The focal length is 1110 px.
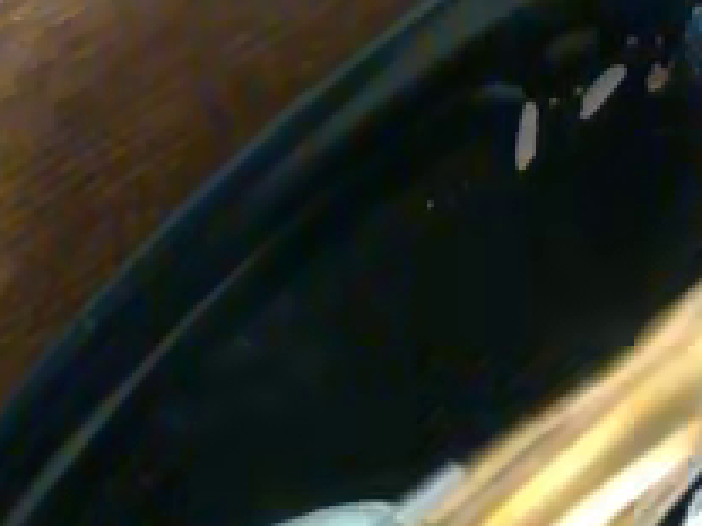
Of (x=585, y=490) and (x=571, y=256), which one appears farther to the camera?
(x=571, y=256)

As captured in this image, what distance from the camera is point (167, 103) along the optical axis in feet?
0.40

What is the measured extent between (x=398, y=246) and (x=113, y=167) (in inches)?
1.28

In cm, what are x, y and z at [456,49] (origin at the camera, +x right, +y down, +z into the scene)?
(1.0, -2.1, 11.0)

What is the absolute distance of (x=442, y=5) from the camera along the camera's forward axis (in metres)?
0.11

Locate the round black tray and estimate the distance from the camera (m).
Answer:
[235,205], 0.110 m

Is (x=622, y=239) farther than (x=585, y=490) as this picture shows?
Yes

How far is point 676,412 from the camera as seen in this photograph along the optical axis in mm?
90

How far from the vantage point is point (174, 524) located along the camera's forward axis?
123mm

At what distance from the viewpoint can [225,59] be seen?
121 millimetres

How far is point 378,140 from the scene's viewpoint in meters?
0.12

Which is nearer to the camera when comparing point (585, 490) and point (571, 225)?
point (585, 490)

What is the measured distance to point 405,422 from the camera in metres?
0.12

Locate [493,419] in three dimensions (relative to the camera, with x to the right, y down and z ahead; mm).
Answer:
(16, 18, 127)

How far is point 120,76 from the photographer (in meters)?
0.12

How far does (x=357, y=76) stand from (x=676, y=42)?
3.5 centimetres

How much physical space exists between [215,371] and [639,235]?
4.8 centimetres

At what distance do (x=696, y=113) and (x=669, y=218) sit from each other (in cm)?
1.1

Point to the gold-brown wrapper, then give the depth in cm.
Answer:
(676, 341), 9.1 cm
